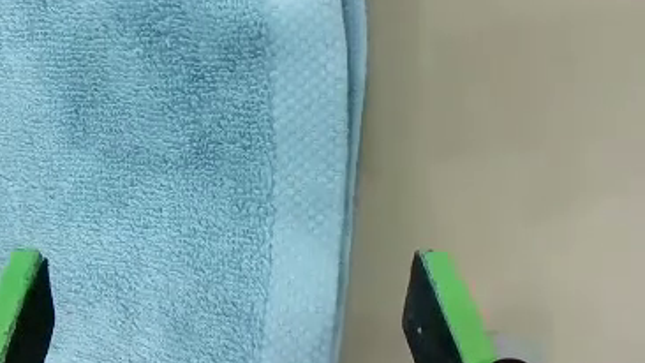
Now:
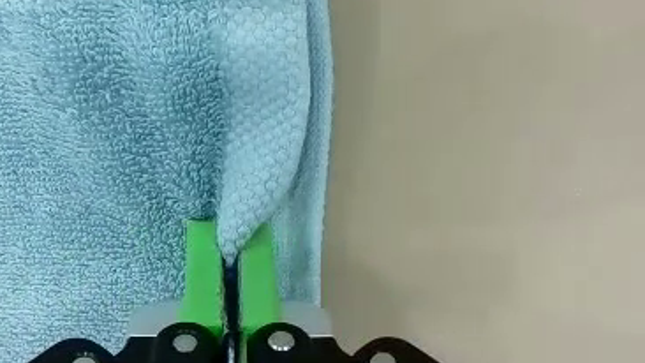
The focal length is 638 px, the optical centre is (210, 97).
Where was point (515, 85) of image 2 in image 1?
[528, 66]
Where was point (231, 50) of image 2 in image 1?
[274, 8]
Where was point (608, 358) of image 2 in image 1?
[619, 352]
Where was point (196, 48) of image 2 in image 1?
[242, 5]
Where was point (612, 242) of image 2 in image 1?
[622, 229]
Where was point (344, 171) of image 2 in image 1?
[371, 135]
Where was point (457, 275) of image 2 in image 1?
[472, 247]
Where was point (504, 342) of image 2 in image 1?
[516, 322]
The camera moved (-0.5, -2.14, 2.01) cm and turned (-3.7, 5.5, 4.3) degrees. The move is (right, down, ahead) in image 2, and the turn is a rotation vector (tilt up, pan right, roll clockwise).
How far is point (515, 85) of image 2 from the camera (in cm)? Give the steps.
In image 1: (528, 66)
Lens distortion: too large to triangulate
Depth ≈ 14.1 cm
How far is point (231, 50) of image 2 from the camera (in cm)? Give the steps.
In image 1: (274, 8)
Lens distortion: small
Corrected for the turn = (274, 8) rotated by (3.7, -5.5, -4.3) degrees = (205, -36)
Disparity in y = -36 - 50 = -86 px
Pixels from centre = -36 - 97 = -133 px
Depth = (focal length × move down - pixels from centre × move ahead) / disparity = (638 × (-2.14) - (-133) × 2.01) / (-86) = (-1365.32 - (-267.33)) / (-86) = -1097.99 / (-86) = 12.8 cm
